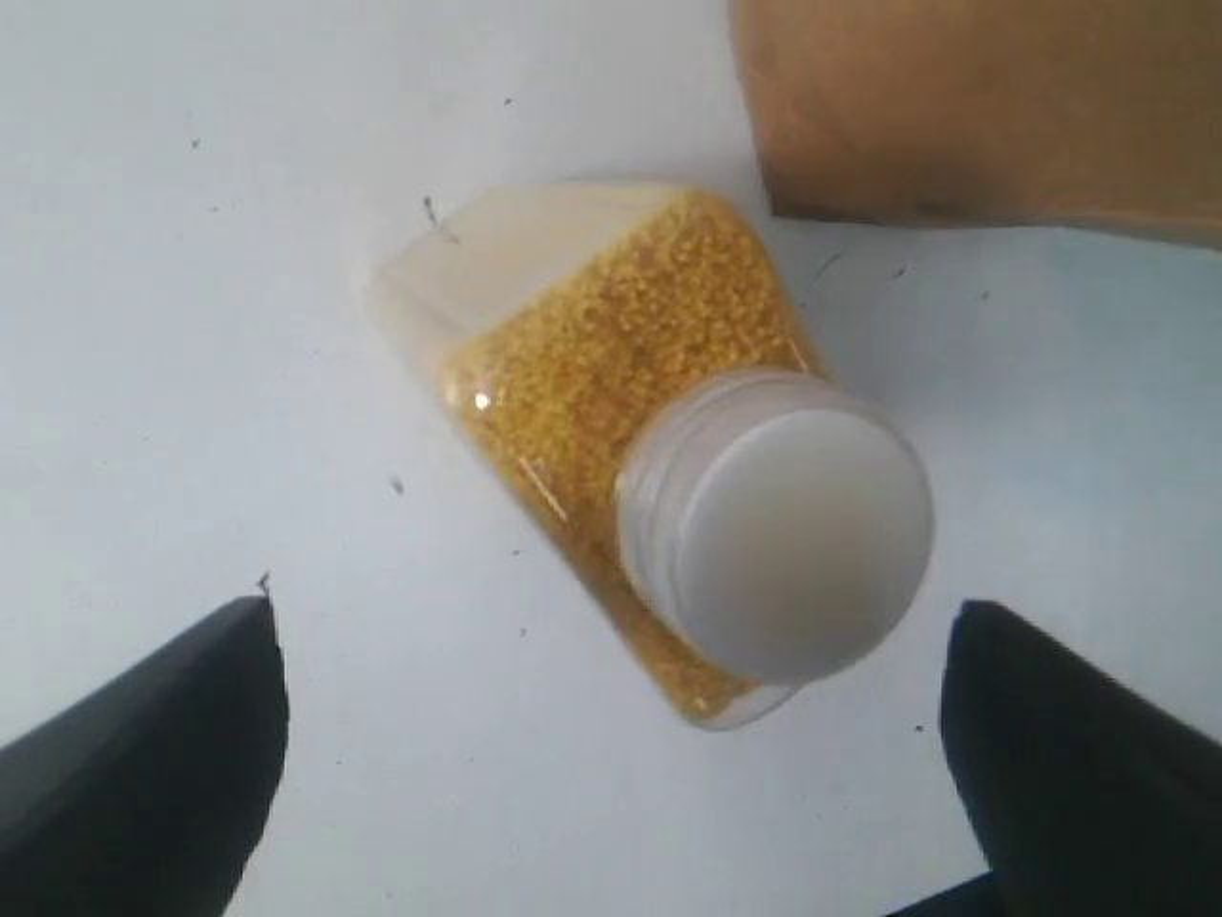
1. gripper aperture needed for the white cap? Reply in plain English.
The span of the white cap from edge to edge is 42 millimeters.
2. i need the depth for the brown paper bag
Reply in plain English.
The brown paper bag appears at a camera distance of 176 millimeters.
